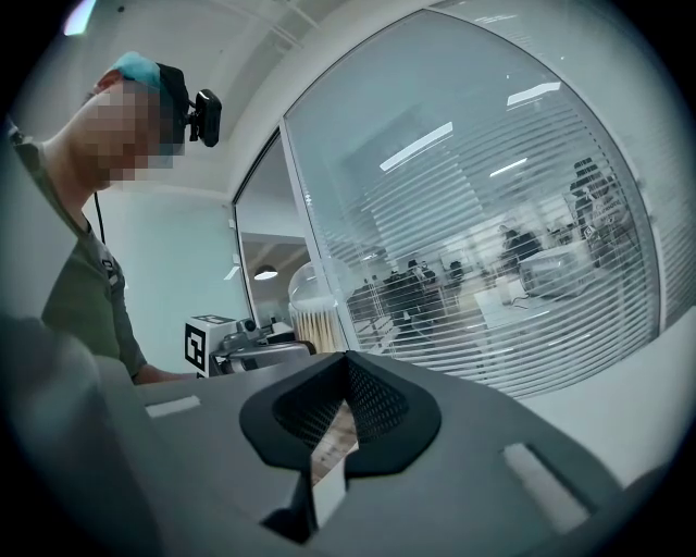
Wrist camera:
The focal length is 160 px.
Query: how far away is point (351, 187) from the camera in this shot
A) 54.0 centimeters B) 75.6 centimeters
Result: A)
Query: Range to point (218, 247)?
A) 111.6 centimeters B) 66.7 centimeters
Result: A)
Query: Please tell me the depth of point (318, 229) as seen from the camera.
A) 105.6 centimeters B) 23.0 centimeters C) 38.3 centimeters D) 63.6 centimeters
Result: D)
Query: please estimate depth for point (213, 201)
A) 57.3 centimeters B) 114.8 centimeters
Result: B)
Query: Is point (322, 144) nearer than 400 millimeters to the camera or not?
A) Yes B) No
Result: B)
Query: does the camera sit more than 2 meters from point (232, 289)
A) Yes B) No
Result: B)
